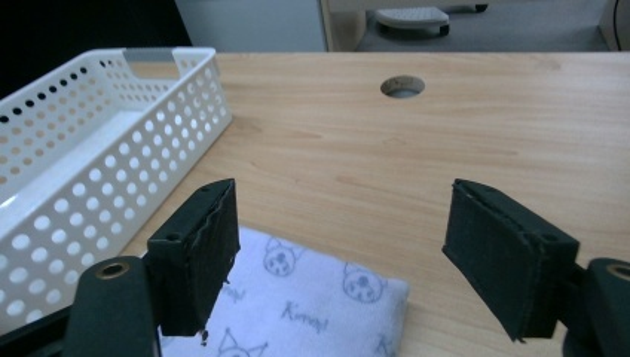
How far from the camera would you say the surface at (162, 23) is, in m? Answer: Close to 1.289 m.
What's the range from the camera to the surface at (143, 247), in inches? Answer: Estimated at 10.5 in.
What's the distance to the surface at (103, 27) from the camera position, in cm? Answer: Approximately 111.1 cm.
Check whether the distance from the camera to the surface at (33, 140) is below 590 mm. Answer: yes
